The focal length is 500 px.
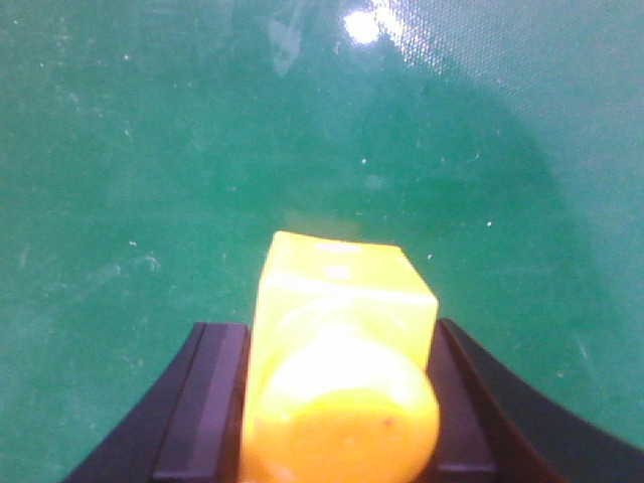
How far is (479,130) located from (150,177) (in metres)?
0.117

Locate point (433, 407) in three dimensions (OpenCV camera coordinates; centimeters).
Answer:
(1.8, 2.9, 8.0)

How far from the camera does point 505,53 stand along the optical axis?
0.578 ft

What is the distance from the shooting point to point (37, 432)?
7.16 inches

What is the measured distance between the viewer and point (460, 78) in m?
0.176

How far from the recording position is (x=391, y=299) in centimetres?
10.0

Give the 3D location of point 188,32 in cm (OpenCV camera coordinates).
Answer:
(-4.4, -6.5, 16.7)

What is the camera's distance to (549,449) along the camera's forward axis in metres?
0.068

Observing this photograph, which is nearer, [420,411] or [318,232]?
[420,411]

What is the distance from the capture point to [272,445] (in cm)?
8.2

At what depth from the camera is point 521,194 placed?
180 mm

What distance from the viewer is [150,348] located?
0.180 metres

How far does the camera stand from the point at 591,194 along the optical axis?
17.9 cm

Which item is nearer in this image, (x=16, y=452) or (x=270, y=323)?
(x=270, y=323)

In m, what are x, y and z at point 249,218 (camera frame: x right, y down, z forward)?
(-0.025, -0.002, 0.175)

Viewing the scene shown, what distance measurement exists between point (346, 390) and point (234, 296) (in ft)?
0.356

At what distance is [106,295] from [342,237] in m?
0.087

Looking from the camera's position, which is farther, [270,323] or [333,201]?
[333,201]

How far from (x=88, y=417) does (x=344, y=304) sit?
132mm

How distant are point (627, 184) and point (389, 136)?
8.6cm

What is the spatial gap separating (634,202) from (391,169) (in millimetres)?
87
